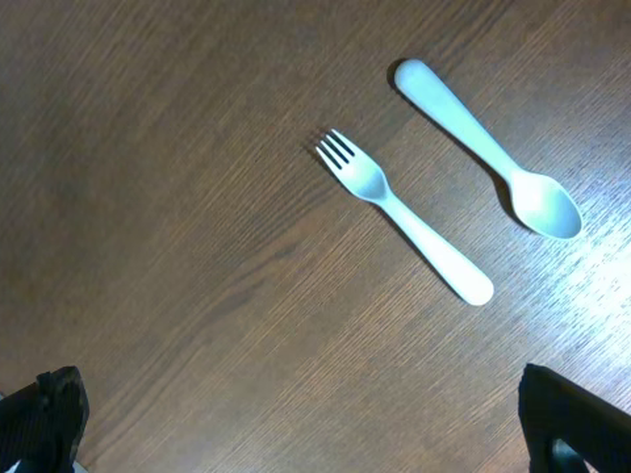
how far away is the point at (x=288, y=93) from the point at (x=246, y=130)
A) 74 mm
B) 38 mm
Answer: B) 38 mm
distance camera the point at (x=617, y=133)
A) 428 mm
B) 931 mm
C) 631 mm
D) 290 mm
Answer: D) 290 mm
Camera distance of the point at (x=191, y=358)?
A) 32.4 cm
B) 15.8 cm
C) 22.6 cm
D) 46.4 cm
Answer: A) 32.4 cm
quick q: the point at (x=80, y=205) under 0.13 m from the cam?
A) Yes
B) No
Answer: B) No
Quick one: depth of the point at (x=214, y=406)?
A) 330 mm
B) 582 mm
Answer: A) 330 mm
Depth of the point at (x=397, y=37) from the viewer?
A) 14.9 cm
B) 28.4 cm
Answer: B) 28.4 cm
